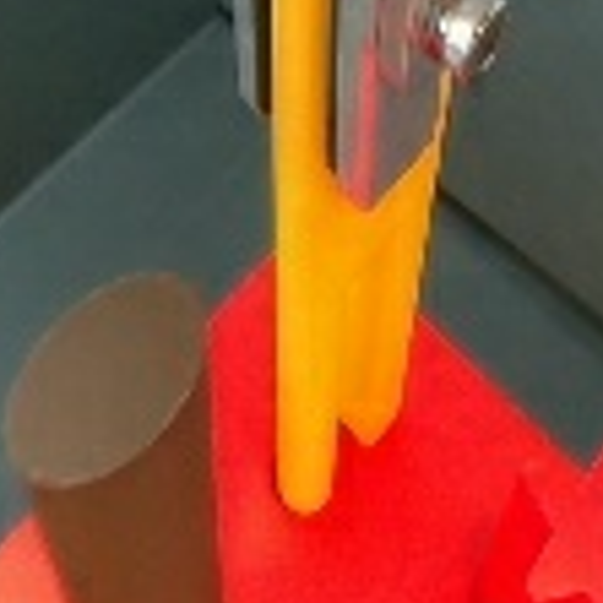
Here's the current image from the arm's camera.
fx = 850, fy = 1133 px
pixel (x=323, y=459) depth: 8.4 inches.
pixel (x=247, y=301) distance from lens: 10.1 inches.
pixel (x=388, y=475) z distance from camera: 9.2 inches.
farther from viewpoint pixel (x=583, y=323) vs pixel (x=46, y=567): Pixel (x=583, y=323).
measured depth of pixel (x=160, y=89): 14.3 inches.
